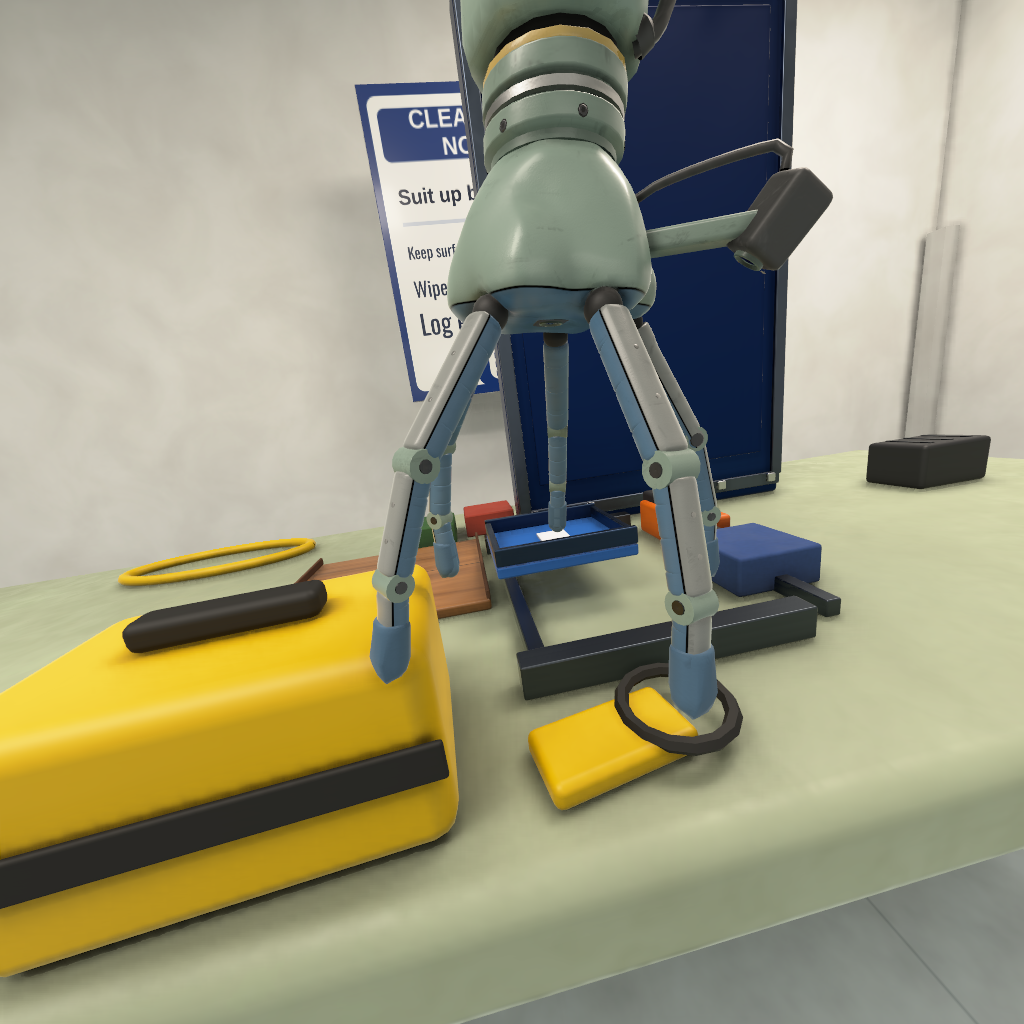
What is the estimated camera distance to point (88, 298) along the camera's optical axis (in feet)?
5.027

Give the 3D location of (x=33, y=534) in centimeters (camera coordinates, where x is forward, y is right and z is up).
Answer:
(168.3, -211.3, -9.9)

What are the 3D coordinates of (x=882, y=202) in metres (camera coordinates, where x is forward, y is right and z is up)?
(1.912, 1.859, 1.553)

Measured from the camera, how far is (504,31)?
13.9cm

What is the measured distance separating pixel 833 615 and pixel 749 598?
69 millimetres

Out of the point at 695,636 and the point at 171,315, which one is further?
the point at 171,315

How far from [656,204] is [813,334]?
1.962 m

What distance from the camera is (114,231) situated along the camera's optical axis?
149.9 centimetres

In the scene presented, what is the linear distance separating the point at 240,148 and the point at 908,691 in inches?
94.44

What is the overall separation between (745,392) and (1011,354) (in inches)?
87.68

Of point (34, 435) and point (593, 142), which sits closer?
point (593, 142)

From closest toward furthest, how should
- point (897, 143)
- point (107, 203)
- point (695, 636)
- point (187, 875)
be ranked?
1. point (695, 636)
2. point (187, 875)
3. point (107, 203)
4. point (897, 143)

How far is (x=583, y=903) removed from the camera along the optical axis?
0.604 ft

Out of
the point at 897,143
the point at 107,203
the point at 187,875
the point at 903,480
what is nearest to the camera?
the point at 187,875

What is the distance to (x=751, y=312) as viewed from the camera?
705 millimetres

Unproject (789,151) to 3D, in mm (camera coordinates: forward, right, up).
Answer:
(131, 95, 124)

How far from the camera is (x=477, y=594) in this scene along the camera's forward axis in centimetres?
47.0

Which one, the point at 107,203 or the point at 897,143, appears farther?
the point at 897,143

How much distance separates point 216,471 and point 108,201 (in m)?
1.074

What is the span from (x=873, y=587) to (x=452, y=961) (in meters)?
0.478

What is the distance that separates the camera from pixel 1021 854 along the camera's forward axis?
0.752 metres

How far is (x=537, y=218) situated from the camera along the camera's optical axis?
0.454 feet

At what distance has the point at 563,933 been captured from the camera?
0.183m
